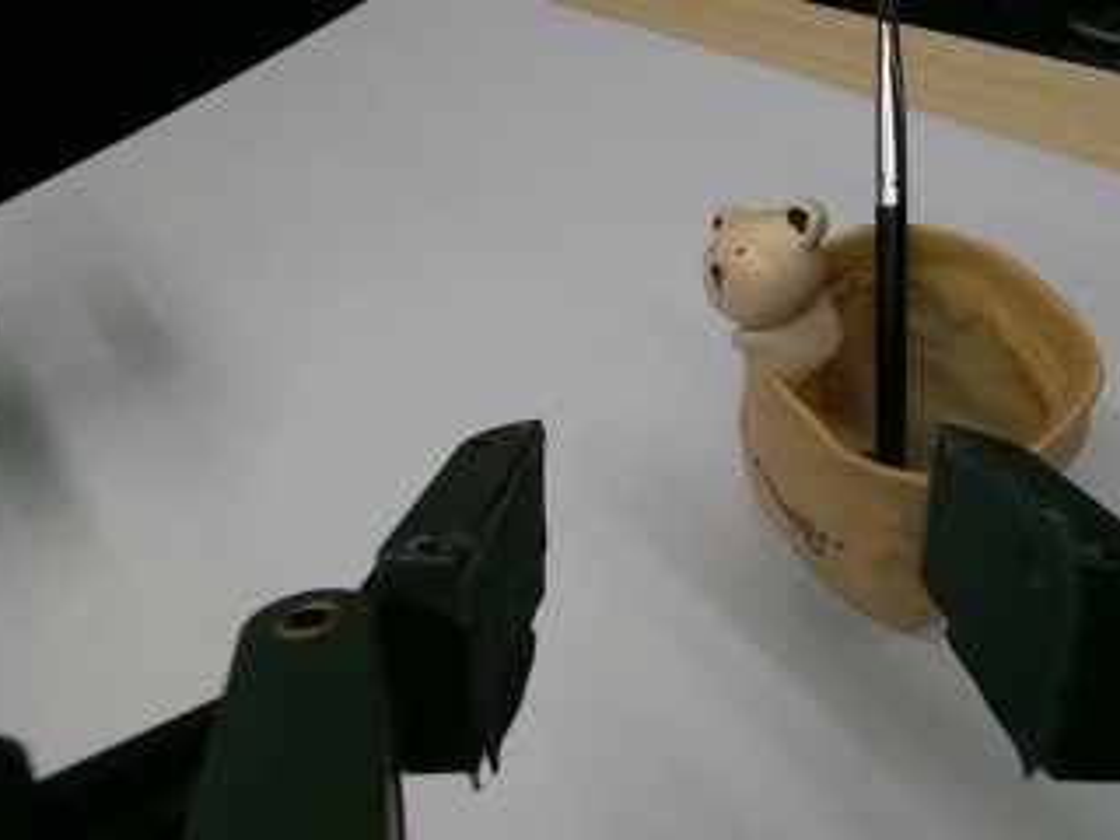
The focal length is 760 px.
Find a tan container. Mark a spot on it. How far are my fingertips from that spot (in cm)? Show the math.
Where the fingertips would meet: pixel (720, 464), depth ≈ 11.2 cm
Tan container: pixel (1002, 351), depth ≈ 18.9 cm
Forward = object depth − fingertip depth = 18.9 − 11.2 = 7.7 cm
Right of the fingertips ≈ 7.7 cm
Down from the fingertips ≈ -2.3 cm
Distance = √(forward² + right² + down²) = √(7.7² + 7.7² + (-2.3)²) = 11.1 cm
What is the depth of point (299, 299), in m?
0.355
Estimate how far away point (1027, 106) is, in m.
0.365
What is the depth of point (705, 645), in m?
0.212
